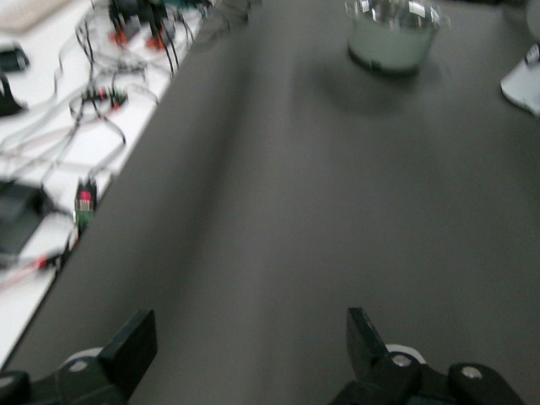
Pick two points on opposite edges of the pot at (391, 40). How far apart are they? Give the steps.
Real span ~ 22.7 cm
Edge pixels: (350, 36), (433, 36)
Span in the image = 433 - 350 = 83 px
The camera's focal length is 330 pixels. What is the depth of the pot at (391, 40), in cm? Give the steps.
Depth = focal length * real span / span in the image = 330 * 22.7 / 83 = 90.3 cm
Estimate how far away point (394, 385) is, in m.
0.094
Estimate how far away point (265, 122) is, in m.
0.779
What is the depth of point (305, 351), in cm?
47.6
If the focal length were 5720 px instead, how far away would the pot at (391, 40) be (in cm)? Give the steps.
Depth = focal length * real span / span in the image = 5720 * 22.7 / 83 = 1564.4 cm
